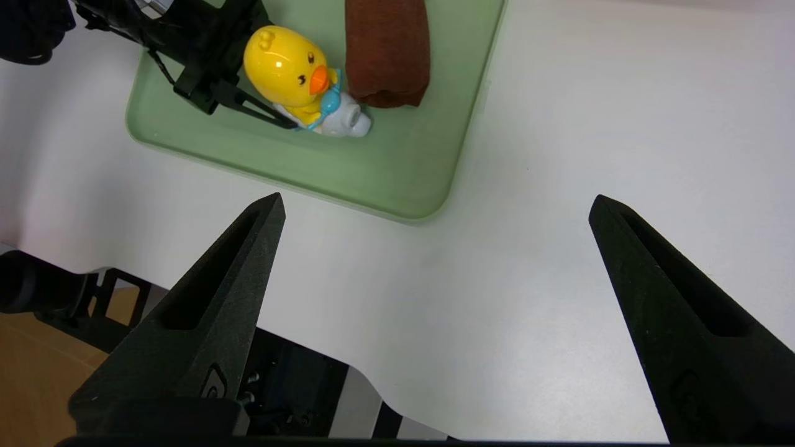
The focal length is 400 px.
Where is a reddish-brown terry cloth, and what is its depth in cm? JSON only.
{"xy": [387, 59], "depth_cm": 32.3}
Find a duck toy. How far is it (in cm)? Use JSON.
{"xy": [290, 75], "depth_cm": 29.5}
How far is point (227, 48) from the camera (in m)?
0.34
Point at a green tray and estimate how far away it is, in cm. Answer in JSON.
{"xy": [385, 171], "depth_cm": 37.7}
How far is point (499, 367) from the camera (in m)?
0.34
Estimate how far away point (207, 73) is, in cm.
33.0
